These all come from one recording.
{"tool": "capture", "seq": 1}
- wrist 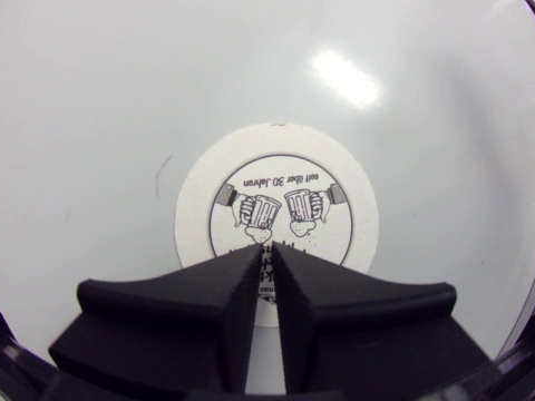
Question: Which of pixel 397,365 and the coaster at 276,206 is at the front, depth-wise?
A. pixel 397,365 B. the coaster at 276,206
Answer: A

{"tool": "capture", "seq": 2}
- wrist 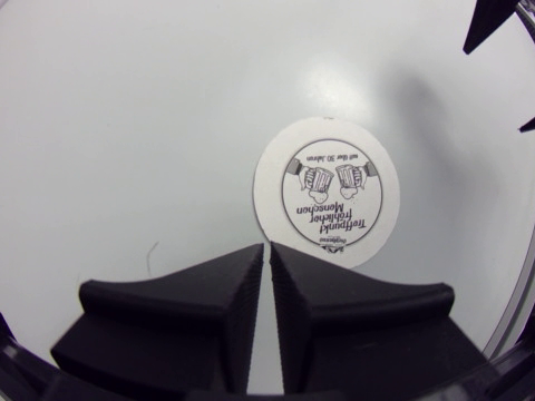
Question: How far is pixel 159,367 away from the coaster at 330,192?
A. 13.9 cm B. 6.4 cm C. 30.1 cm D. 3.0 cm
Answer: A

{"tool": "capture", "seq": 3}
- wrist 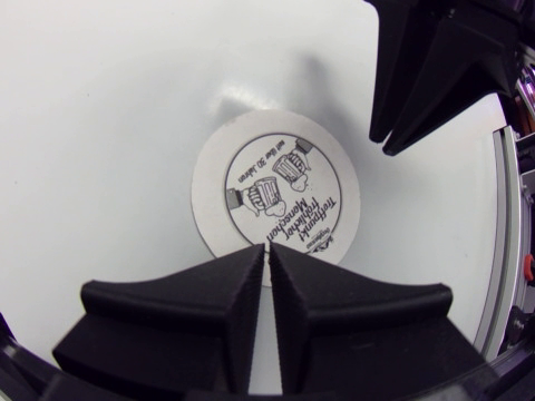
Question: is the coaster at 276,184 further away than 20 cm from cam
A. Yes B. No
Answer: B

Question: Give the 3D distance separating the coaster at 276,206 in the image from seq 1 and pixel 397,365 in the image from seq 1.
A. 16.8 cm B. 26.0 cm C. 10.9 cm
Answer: C

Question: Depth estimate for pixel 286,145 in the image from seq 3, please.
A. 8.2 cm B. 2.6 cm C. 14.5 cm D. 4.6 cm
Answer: C

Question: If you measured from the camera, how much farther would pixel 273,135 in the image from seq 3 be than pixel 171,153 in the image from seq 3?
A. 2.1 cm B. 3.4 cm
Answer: A

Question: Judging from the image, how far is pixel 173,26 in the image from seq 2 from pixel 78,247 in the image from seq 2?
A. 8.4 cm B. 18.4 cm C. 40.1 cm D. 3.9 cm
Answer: B

